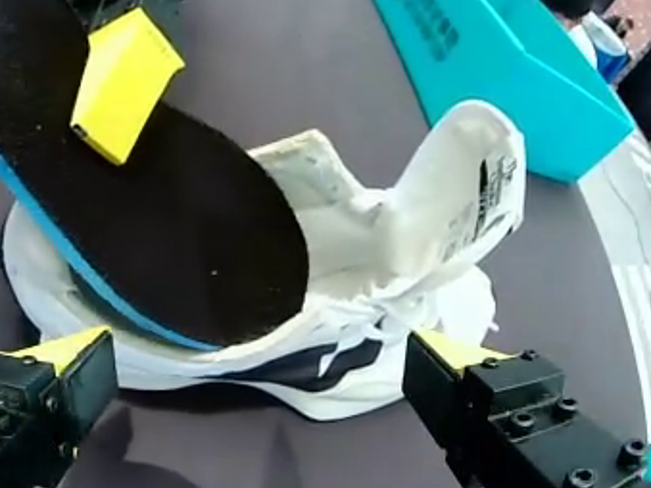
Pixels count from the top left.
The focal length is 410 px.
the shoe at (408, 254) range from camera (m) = 0.180
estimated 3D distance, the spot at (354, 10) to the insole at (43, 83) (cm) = 51.6
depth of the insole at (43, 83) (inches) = 2.9
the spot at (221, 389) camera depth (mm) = 214
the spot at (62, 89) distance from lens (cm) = 8.1
